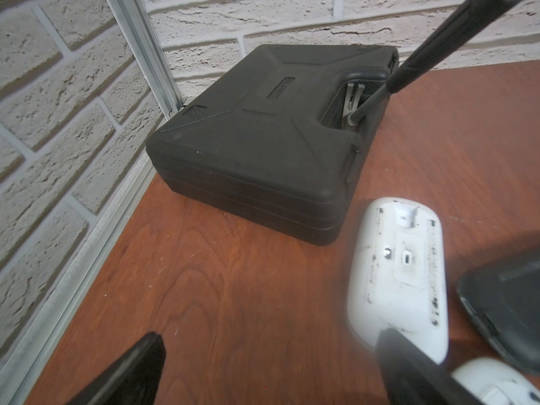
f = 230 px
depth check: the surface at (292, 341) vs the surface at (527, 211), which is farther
The surface at (527, 211)

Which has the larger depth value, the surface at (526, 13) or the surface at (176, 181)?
The surface at (526, 13)

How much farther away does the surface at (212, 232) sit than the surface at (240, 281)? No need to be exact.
Around 0.04 m

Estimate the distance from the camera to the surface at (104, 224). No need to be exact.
Around 0.29 m

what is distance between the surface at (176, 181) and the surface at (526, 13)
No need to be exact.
Around 0.51 m

